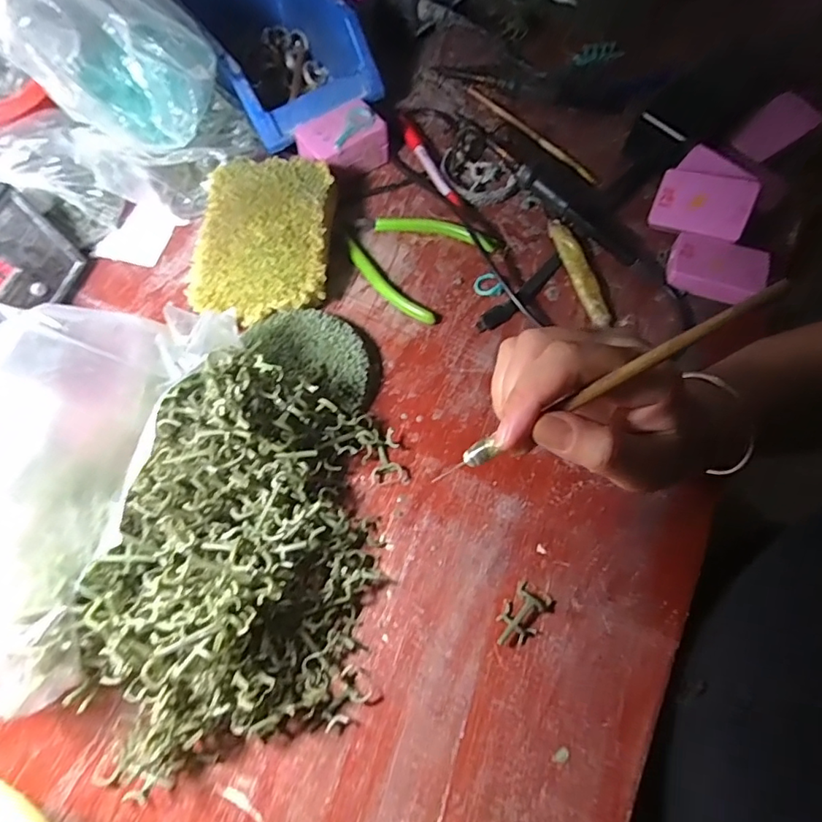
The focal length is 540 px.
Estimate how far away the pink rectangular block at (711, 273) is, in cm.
42.5
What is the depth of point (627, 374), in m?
0.224
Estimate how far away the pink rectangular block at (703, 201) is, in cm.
42.6
